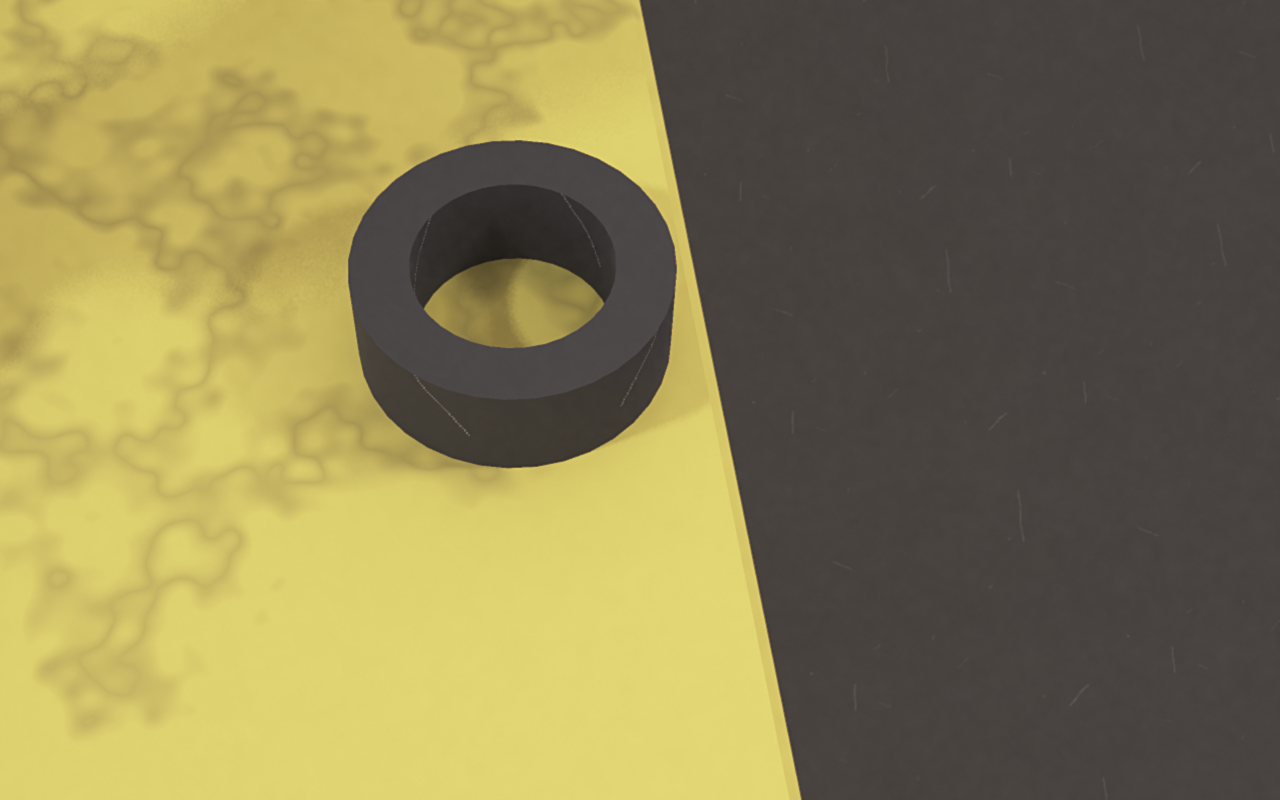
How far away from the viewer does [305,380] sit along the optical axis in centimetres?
30.5

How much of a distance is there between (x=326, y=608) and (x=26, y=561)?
1.80 inches

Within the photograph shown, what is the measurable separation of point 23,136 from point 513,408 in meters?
0.111

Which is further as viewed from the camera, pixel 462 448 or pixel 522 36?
pixel 522 36

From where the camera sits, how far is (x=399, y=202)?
0.301 meters

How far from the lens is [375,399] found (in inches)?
11.92

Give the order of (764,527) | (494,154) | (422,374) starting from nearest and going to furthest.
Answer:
1. (422,374)
2. (494,154)
3. (764,527)

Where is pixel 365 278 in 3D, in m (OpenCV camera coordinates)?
(-0.042, -0.019, 0.293)

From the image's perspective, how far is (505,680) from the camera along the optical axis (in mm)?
276

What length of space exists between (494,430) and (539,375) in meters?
0.012

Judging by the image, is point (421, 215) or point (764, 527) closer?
point (421, 215)

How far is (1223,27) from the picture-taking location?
4.146 feet

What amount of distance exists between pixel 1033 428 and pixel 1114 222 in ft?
0.544

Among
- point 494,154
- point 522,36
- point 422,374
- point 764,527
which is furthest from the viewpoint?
point 764,527

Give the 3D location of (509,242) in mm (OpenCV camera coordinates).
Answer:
(-22, -26, 316)

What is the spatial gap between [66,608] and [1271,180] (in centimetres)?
104.0

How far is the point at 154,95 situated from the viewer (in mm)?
338

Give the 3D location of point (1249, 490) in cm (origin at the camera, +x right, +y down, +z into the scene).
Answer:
(33.8, 5.0, 106.1)

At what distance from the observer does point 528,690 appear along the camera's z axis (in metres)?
0.276

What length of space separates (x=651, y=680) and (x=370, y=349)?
0.066m

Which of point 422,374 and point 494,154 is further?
point 494,154

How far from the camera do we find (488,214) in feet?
1.014

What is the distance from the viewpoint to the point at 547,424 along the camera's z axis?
11.33 inches
